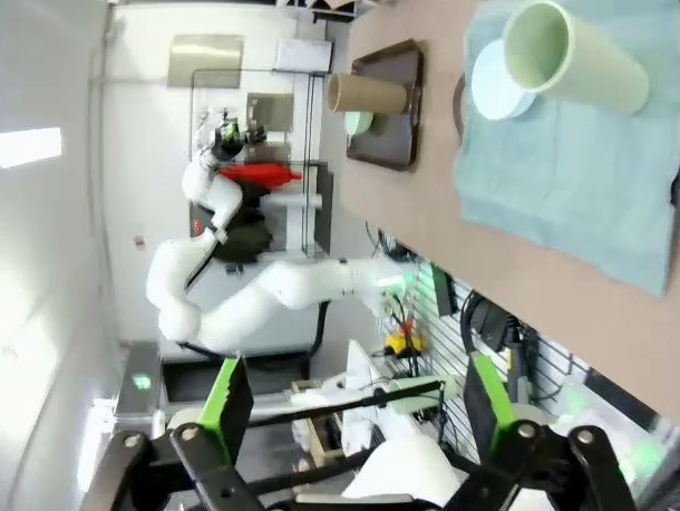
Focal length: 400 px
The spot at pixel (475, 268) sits 65.3 centimeters from the camera.
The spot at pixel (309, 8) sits 317.5 centimeters from the camera.
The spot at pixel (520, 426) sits 9.6 centimeters from the camera.
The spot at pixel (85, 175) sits 349.9 centimeters from the camera.
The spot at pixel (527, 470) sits 8.4 centimeters from the camera.
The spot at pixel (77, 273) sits 322.9 centimeters from the camera.
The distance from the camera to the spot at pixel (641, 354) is 34.8 centimeters.
